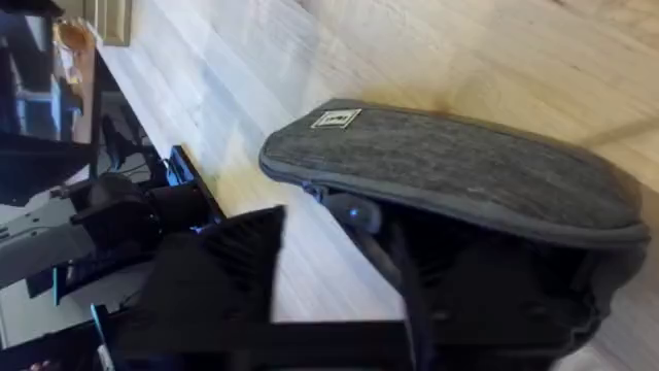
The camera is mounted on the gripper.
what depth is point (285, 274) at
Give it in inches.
17
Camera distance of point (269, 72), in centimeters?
39
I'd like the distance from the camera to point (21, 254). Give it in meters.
0.40
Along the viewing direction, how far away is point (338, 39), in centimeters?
32
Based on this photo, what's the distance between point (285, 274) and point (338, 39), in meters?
0.26
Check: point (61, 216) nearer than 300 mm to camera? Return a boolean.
False
